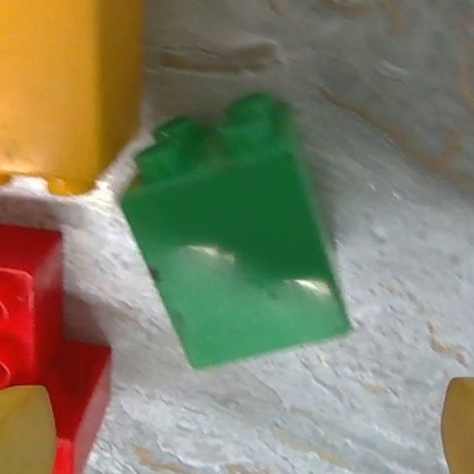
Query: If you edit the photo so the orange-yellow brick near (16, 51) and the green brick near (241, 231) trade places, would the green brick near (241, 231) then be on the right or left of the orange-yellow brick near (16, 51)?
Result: left
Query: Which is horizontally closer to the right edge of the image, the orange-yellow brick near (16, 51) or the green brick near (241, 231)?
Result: the green brick
